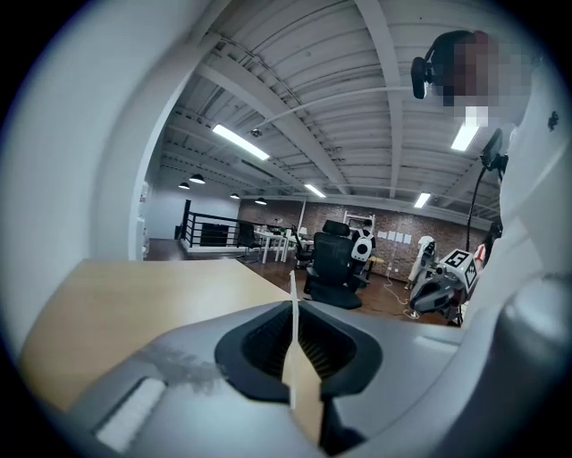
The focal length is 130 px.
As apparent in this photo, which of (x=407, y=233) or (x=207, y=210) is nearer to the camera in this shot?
(x=407, y=233)

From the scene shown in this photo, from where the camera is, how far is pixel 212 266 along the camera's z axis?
735 millimetres

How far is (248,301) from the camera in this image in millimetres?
494

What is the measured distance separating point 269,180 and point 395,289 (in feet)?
17.17

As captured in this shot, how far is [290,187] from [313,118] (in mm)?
3358

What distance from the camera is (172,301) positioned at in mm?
347

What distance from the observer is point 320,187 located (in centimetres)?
487.8

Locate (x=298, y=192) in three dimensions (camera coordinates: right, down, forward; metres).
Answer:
(0.380, -1.596, 5.455)

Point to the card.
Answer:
(292, 344)

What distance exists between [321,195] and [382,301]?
133.77 inches

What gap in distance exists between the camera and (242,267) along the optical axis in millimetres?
847

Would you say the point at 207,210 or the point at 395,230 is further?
the point at 207,210

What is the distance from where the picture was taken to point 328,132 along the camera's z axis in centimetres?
213.3

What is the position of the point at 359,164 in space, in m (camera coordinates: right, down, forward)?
(1.676, -1.615, 2.845)

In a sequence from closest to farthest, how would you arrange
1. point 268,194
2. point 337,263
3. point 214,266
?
1. point 214,266
2. point 337,263
3. point 268,194

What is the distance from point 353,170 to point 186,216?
481.5cm

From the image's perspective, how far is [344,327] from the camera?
6.6cm

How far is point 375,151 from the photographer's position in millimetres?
2209
